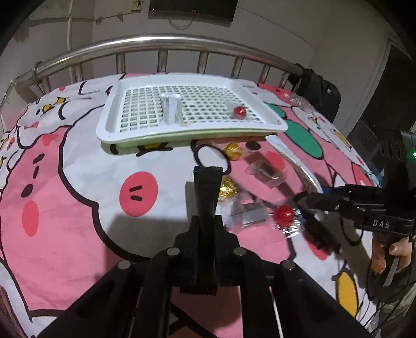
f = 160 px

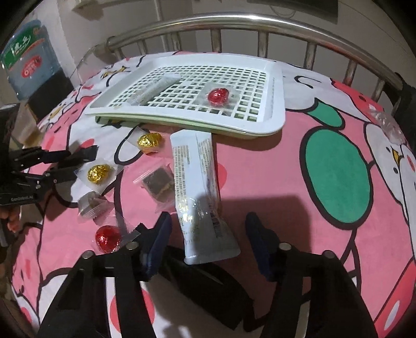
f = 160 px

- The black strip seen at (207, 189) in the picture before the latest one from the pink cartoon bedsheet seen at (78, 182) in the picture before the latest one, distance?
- Roughly 15.8 cm.
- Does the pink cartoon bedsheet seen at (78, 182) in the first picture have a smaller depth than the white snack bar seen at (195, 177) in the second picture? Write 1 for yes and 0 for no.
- 0
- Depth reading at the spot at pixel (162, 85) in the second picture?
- Roughly 22.8 cm.
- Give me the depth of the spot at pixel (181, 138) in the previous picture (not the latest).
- Roughly 21.5 cm.
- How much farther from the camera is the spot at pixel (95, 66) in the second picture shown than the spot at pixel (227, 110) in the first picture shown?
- 17.8 cm.
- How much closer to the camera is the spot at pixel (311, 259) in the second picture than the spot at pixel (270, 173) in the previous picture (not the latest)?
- 14.1 cm.
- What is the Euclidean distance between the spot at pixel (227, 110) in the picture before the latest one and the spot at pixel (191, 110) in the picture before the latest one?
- Roughly 7.2 cm.
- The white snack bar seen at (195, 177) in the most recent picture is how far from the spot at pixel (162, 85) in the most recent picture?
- Roughly 19.1 cm.
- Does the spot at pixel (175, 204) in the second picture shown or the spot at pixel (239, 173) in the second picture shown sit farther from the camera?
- The spot at pixel (239, 173) in the second picture shown.
